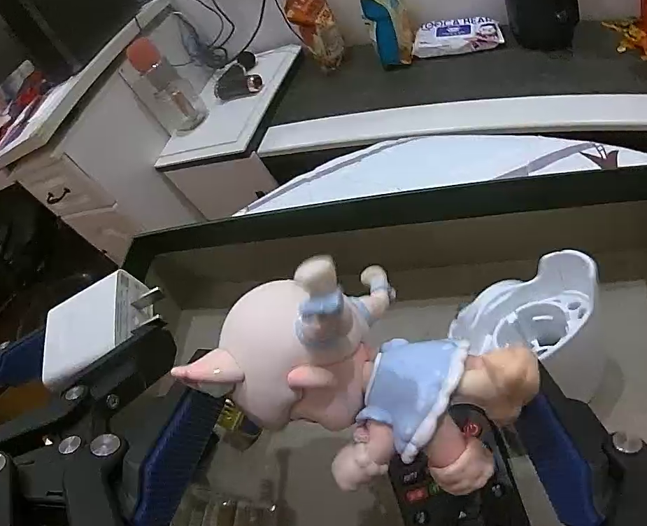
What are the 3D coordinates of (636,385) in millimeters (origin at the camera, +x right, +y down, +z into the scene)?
(123, 51, 134)

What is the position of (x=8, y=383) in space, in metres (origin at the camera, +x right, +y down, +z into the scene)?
(-0.143, 0.055, 0.150)

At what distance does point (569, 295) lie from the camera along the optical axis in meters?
0.120

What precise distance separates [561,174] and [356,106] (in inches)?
29.17

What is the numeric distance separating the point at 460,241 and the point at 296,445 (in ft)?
0.381

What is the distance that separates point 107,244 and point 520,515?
3.890 ft

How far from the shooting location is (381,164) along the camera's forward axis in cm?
26.1

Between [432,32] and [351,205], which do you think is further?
[432,32]

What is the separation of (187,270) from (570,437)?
0.215 meters

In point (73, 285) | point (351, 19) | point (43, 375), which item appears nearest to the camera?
point (43, 375)

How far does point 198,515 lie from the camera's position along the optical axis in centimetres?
16.8

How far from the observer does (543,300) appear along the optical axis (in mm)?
127

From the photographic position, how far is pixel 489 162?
22.6 centimetres

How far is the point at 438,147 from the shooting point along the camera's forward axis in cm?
25.0

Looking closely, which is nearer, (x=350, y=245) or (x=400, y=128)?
(x=350, y=245)

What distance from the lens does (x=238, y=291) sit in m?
0.241

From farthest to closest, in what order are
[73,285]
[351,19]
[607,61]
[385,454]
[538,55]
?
[73,285]
[351,19]
[538,55]
[607,61]
[385,454]

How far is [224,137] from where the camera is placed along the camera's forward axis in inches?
35.41

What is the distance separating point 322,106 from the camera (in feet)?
2.854

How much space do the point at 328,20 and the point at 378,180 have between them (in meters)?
0.788

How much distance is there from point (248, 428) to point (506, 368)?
0.136 metres

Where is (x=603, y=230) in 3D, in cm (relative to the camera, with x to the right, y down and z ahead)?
(11.5, -1.3, 15.1)

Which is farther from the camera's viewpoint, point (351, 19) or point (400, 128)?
point (351, 19)
